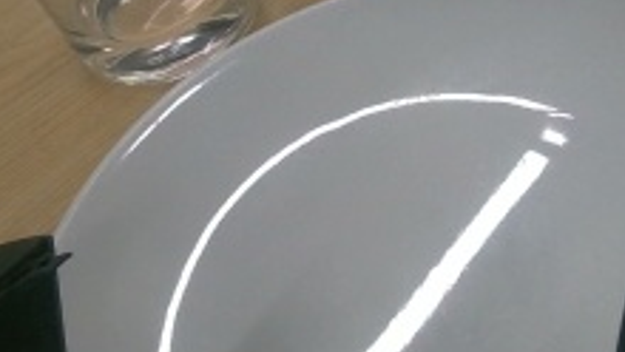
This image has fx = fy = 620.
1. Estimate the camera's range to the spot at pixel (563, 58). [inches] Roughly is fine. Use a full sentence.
Looking through the camera, the spot at pixel (563, 58) is about 6 in away.
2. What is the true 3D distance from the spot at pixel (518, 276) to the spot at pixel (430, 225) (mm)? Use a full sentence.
In the real scene, the spot at pixel (518, 276) and the spot at pixel (430, 225) are separated by 22 mm, point to point.
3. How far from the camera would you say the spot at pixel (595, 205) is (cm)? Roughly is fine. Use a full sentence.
The camera sees the spot at pixel (595, 205) at a depth of 14 cm.
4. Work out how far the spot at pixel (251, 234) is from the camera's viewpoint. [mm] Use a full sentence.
From where the picture was taken, the spot at pixel (251, 234) is about 146 mm away.
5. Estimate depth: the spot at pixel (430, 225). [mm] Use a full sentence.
From where the picture was taken, the spot at pixel (430, 225) is about 143 mm away.
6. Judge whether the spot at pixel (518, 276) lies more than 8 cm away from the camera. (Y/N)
Y
